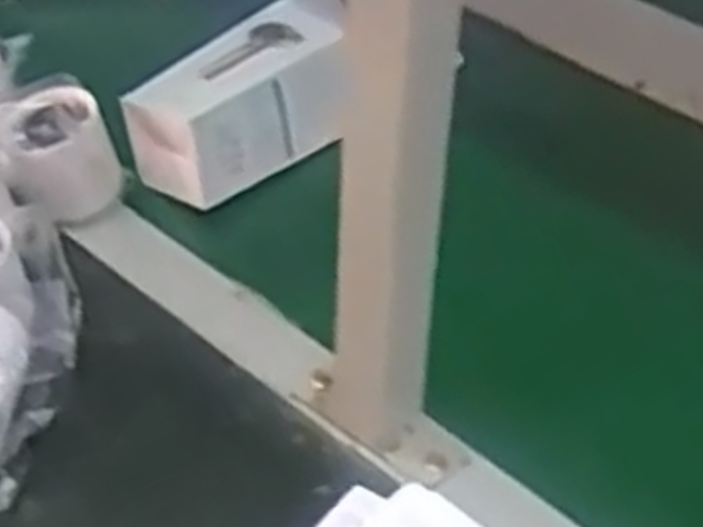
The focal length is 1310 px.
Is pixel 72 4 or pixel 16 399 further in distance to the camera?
pixel 72 4

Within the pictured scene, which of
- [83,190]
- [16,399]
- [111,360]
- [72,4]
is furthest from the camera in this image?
[72,4]

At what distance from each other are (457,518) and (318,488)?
0.095 m

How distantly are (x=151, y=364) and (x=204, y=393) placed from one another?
0.115 feet

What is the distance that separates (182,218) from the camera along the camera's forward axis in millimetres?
826

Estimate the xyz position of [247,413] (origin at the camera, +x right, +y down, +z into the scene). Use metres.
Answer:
(-0.050, 0.073, 0.637)

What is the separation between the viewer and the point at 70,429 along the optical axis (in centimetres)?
64.1

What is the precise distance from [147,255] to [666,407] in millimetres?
290

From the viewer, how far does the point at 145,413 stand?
644mm

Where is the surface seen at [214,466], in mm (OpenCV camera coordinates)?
(-65, 97, 622)

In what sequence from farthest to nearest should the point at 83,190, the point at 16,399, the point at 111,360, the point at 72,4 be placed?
the point at 72,4 → the point at 83,190 → the point at 111,360 → the point at 16,399

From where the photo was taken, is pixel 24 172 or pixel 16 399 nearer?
pixel 16 399

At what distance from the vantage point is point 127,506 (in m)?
0.615

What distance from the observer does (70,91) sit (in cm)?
74.0

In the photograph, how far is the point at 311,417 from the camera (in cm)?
63.7

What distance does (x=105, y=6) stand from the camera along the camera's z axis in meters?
0.982

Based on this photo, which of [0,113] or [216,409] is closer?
[216,409]

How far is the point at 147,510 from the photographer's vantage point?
0.614 m

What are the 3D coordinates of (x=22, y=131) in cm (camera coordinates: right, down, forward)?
(-18.3, -7.4, 72.3)

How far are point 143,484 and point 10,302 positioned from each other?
11.2 cm

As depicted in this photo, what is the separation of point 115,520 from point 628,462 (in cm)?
27.4

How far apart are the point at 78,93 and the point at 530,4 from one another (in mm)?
342

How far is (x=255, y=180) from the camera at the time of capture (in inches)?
31.11
